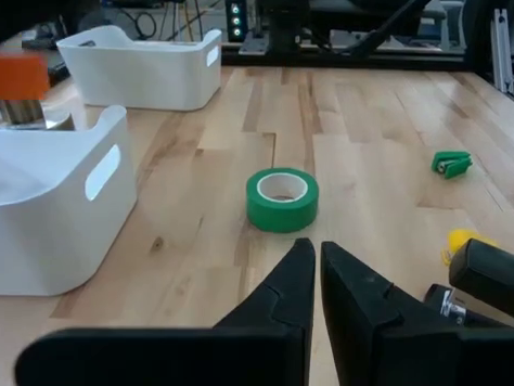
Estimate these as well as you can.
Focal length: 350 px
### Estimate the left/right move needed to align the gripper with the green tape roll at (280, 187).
Left: 1.5 centimetres.

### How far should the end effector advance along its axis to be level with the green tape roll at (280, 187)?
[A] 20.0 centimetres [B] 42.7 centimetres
[A] 20.0 centimetres

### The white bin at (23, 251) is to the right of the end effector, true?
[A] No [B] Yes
[A] No

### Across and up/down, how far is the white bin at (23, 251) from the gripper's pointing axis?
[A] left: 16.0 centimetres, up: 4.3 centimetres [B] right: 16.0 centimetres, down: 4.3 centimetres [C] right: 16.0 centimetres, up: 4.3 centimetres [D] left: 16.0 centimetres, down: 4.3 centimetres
[D] left: 16.0 centimetres, down: 4.3 centimetres

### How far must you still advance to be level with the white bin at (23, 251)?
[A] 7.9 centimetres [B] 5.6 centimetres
[A] 7.9 centimetres

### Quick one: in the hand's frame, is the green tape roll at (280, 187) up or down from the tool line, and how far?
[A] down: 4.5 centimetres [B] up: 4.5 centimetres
[A] down: 4.5 centimetres

